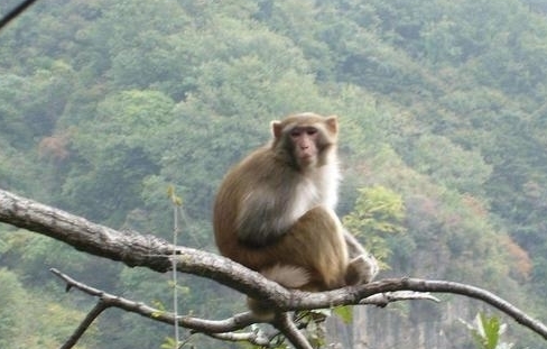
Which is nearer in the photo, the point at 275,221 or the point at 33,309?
the point at 275,221

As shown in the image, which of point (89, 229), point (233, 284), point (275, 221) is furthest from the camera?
point (275, 221)

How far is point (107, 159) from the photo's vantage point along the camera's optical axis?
138ft

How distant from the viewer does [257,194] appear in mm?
4060

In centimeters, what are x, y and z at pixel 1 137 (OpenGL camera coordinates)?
(-1047, 142, -4306)

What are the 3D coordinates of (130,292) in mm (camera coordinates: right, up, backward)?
(-4334, -3570, -33764)

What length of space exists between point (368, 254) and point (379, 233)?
33425 mm

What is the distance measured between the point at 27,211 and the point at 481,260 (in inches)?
1463

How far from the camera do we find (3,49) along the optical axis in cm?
4794

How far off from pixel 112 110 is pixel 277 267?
4061cm

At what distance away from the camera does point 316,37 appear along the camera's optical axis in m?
53.6

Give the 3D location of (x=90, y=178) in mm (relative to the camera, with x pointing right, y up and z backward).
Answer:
(-6839, -168, -41632)

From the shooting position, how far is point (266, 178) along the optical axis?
418 centimetres

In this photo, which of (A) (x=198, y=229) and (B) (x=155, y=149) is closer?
(A) (x=198, y=229)

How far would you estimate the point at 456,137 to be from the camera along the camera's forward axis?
160 ft

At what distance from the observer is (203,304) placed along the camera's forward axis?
112ft

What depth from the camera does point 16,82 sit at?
45.2m

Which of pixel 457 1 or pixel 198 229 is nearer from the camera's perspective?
pixel 198 229

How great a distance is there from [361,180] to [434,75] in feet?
43.1

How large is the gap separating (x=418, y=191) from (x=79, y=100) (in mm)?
14584

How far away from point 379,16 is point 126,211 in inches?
811

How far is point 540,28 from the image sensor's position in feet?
181

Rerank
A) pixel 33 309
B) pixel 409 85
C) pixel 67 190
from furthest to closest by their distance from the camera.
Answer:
pixel 409 85
pixel 67 190
pixel 33 309
